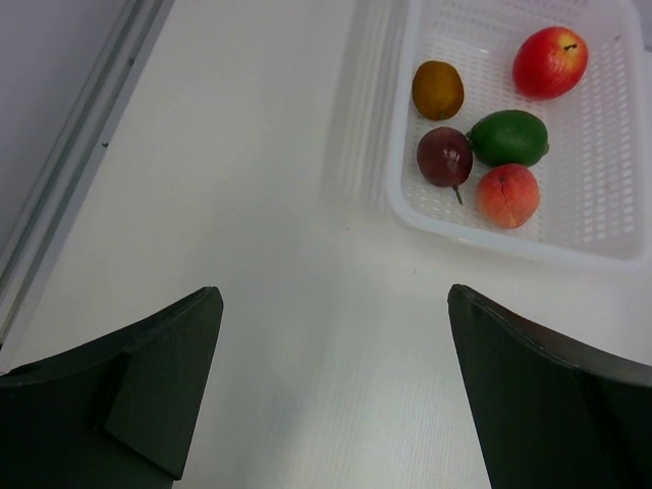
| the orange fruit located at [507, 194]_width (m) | 0.062 |
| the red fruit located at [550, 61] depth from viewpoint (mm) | 450 |
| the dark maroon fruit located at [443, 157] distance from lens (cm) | 41.2 |
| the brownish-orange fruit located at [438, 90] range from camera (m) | 0.442 |
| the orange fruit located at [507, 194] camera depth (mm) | 404 |
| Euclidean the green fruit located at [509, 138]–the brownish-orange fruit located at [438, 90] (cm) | 9.4 |
